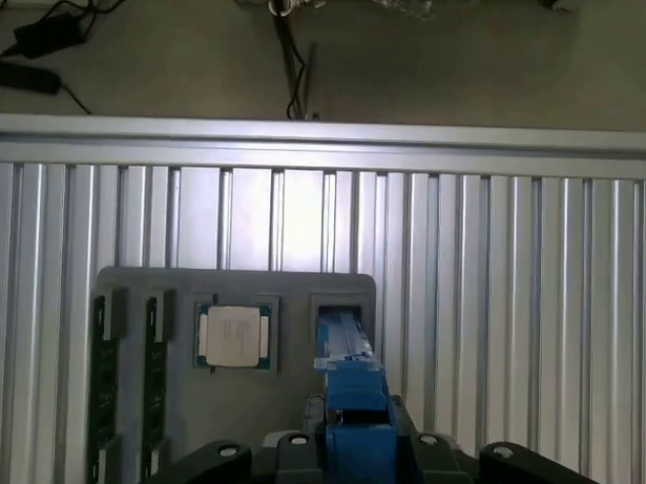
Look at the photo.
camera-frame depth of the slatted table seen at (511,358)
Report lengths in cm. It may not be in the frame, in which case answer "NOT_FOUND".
Depth: 31.1cm.
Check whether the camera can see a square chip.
Yes
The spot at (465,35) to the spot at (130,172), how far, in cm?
The distance is about 117.7cm.
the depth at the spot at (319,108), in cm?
That's 116.4cm.
